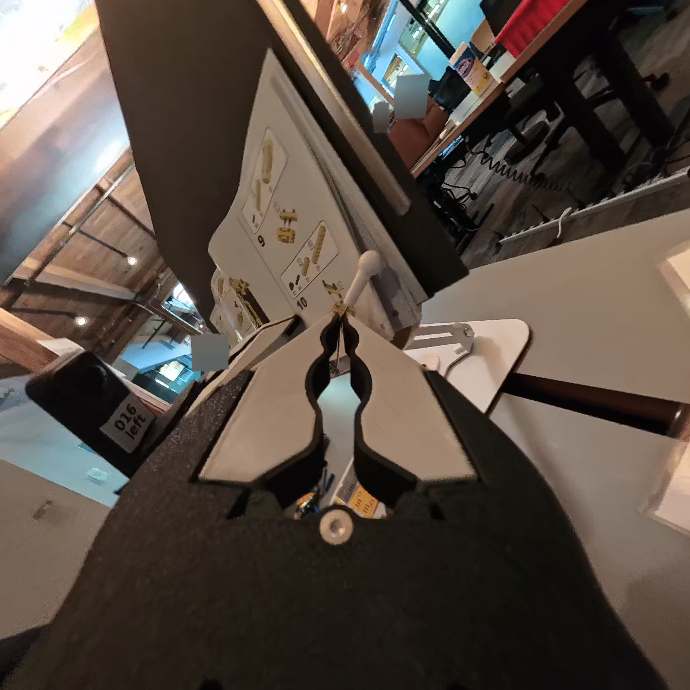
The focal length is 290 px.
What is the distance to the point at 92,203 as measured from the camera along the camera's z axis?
3.40 m

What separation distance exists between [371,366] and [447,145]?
1793 millimetres

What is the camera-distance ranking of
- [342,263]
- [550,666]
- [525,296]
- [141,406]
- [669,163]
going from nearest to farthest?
[550,666], [342,263], [141,406], [525,296], [669,163]

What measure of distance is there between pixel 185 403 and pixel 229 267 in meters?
0.12

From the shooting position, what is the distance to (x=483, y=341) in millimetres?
303

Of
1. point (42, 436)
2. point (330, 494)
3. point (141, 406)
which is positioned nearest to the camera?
point (141, 406)

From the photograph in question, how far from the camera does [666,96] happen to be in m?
1.48

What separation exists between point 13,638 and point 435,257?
0.55m

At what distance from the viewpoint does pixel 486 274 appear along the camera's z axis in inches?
15.31

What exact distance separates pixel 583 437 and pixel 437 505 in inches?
6.92

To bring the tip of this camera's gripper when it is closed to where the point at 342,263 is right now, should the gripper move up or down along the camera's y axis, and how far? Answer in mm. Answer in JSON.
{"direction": "up", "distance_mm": 28}

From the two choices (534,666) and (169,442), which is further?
(169,442)

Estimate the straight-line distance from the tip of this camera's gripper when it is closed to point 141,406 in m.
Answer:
0.21

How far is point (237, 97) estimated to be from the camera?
0.508 ft

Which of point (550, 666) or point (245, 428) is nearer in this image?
point (550, 666)

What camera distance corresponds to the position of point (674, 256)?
0.20 meters

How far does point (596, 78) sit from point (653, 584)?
343.8cm

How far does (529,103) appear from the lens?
1522 millimetres

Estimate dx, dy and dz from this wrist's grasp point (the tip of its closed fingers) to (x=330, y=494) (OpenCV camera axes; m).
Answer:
(-0.018, 0.206, 0.218)

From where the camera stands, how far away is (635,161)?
1.38 meters

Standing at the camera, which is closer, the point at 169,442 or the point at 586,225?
the point at 169,442

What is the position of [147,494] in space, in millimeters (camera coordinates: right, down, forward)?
(-42, 32, 61)

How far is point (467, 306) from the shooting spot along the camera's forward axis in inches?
14.87

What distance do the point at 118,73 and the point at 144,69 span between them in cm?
4.9

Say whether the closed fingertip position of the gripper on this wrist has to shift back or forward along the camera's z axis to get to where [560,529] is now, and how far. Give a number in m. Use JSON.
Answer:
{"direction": "back", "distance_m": 0.097}

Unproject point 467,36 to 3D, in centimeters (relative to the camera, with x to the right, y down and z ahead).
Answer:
(178.5, -450.0, 422.2)

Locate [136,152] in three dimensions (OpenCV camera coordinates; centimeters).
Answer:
(-20.0, -18.5, 27.8)
